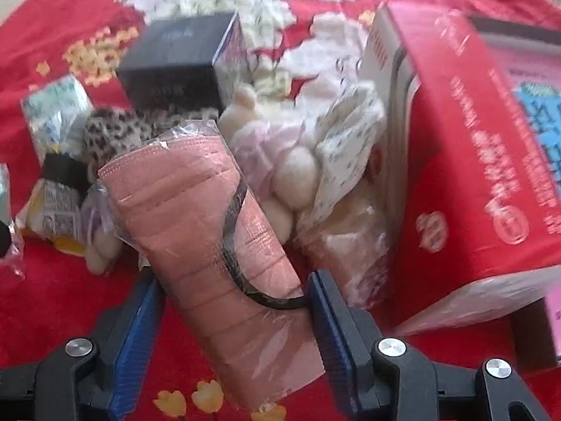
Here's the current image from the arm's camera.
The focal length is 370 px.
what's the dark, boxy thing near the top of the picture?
It's a small black box.
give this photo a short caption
robot gripper over a cluttered red floral cloth
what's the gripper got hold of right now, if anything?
It has a clear plastic-wrapped pink pack with a black strip across it between its fingers.
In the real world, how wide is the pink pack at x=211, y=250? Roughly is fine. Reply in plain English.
To grasp the pink pack at x=211, y=250, the gripper must open about 0.04 meters.
